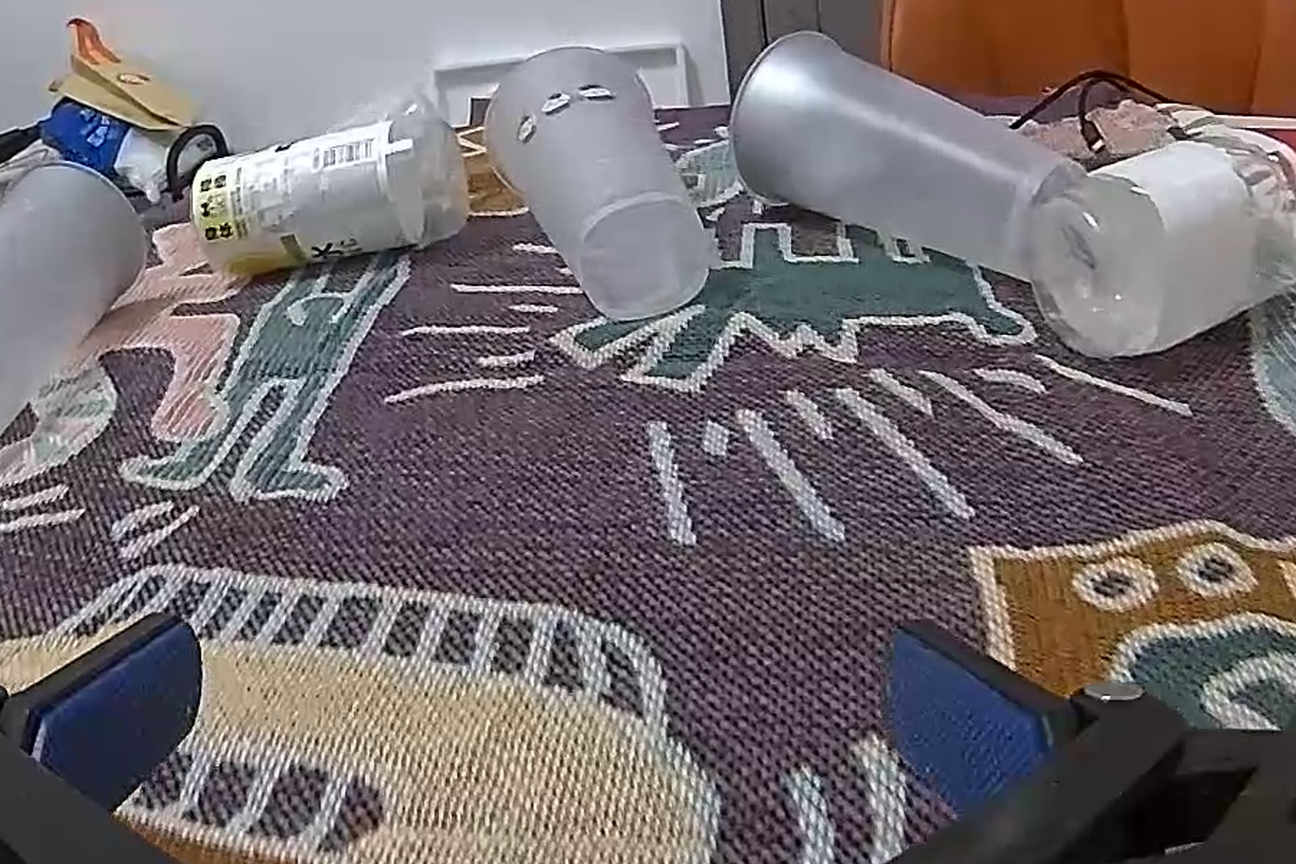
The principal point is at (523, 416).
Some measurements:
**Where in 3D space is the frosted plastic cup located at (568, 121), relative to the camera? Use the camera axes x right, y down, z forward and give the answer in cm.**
[1.6, -10.8, 45.8]

